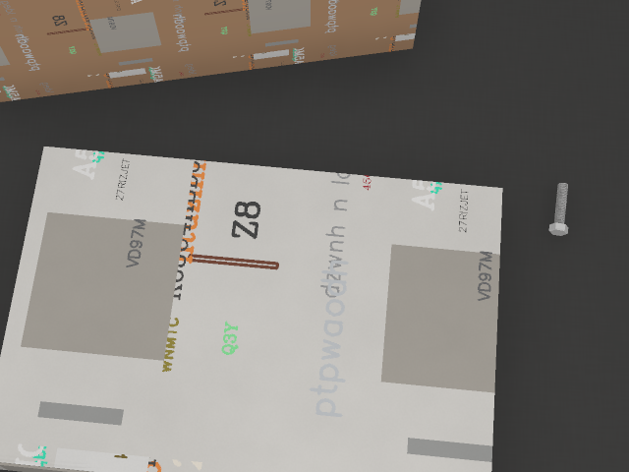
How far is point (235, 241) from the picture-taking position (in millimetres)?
482

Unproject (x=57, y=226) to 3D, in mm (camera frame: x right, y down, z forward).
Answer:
(-119, -4, 485)

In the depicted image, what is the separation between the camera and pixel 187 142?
1.706ft

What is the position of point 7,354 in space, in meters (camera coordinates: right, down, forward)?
(-0.136, 0.052, 0.464)

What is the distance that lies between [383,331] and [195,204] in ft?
0.348

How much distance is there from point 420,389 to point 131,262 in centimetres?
14.2

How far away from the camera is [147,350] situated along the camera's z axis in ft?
1.523

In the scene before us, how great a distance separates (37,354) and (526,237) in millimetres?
233

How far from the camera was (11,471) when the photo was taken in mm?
464

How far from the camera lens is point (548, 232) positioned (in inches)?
19.83

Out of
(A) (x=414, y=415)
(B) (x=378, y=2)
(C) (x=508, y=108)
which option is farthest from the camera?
(C) (x=508, y=108)

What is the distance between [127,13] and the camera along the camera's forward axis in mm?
470

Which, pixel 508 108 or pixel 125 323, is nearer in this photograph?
pixel 125 323

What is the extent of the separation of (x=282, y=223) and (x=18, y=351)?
131mm

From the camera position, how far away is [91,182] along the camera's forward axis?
492 mm

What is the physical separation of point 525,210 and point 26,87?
25.2 centimetres

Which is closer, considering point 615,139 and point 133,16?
point 133,16

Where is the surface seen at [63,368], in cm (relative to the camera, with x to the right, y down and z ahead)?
(-11.0, 5.8, 46.1)

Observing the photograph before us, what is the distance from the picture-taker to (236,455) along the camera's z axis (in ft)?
1.471

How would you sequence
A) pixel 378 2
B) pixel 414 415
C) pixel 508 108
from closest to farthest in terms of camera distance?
pixel 414 415 < pixel 378 2 < pixel 508 108

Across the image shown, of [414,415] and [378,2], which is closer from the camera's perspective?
[414,415]

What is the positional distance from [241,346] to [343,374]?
0.047 m

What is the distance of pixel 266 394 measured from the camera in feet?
1.501
